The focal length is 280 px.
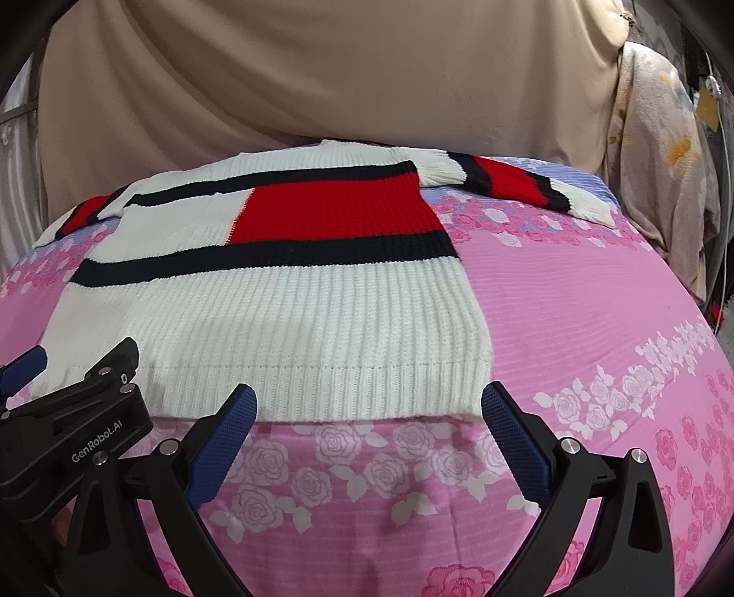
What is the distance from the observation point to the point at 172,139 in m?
0.460

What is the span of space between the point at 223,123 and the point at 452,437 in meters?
0.699

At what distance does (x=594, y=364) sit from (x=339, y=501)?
0.220m

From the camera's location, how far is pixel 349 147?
0.503m

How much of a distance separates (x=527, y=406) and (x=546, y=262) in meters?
0.179

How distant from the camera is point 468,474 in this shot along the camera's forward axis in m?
0.134

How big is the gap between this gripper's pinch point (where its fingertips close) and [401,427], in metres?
0.047

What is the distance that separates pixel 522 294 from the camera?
0.228 metres

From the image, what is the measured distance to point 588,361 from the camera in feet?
0.602

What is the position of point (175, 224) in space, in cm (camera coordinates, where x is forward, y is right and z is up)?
(31.7, -27.3, 11.3)

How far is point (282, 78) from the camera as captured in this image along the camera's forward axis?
0.399m

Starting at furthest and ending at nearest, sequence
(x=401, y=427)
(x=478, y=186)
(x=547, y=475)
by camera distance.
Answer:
1. (x=478, y=186)
2. (x=401, y=427)
3. (x=547, y=475)

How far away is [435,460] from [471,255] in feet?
0.637

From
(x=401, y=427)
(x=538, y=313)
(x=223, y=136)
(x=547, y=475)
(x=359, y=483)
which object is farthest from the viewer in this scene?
(x=223, y=136)

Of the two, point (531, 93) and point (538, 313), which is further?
point (531, 93)

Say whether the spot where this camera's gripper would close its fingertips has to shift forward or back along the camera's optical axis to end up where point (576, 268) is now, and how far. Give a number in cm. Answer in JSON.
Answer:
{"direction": "forward", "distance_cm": 14.0}

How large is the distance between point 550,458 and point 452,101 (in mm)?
649

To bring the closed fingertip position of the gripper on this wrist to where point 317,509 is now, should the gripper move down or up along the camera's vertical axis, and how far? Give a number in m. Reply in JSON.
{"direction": "down", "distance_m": 0.069}

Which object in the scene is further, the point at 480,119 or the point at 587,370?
the point at 480,119

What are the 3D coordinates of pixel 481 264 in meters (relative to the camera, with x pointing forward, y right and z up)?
(0.252, 0.105, 0.038)

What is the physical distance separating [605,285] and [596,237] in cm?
15.2

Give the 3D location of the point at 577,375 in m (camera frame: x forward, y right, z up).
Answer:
(0.175, 0.163, -0.055)

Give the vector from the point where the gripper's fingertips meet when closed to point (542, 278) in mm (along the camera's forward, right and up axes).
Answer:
(118, 172, 64)

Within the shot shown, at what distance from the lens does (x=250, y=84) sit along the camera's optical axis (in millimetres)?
393

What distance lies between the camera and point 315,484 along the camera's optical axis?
0.424ft

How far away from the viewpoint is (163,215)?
34.2cm

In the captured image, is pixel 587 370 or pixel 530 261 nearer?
pixel 587 370
